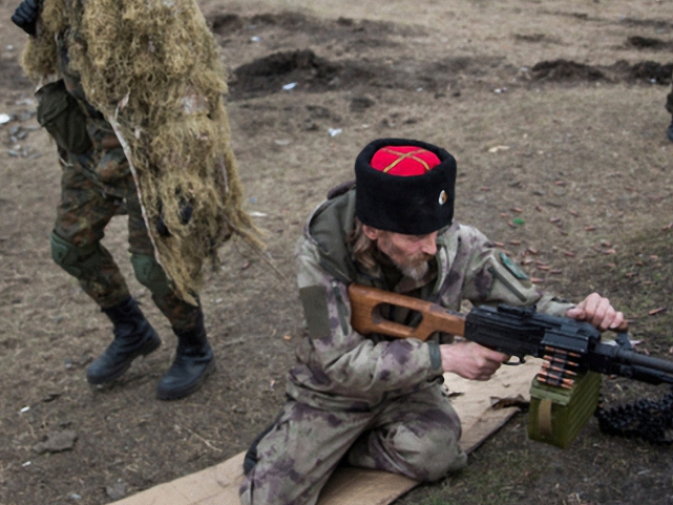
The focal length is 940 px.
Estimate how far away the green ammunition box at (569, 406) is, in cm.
317.0
